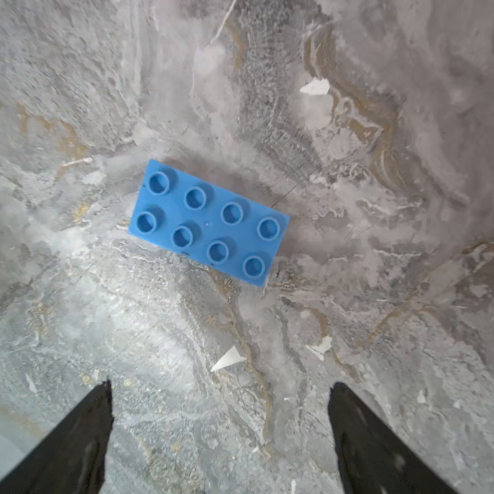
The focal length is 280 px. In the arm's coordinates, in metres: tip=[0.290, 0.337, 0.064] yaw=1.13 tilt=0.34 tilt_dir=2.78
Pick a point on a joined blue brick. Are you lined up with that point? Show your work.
Joined blue brick: at (194, 218)
Where the gripper would land: (226, 332)
Gap right in the image ≈ -0.014 m
Gap up in the image ≈ 0.058 m
Image right, in the arm's axes = (cos(yaw), sin(yaw)) = (cos(1.13), sin(1.13)) = (0.427, 0.904)
Image up, in the arm's axes = (-sin(yaw), cos(yaw)) = (-0.904, 0.427)
Move = gap right × image right + gap up × image up = -0.014 × (0.427, 0.904) + 0.058 × (-0.904, 0.427) = (-0.058, 0.012) m
Goal = tip + move = (0.290, 0.337) + (-0.058, 0.012) = (0.232, 0.349) m
Length of the move = √((-0.058)² + 0.012²) = 0.059 m
Lined up (within 0.02 m)? 0.059 ≥ 0.02, so no
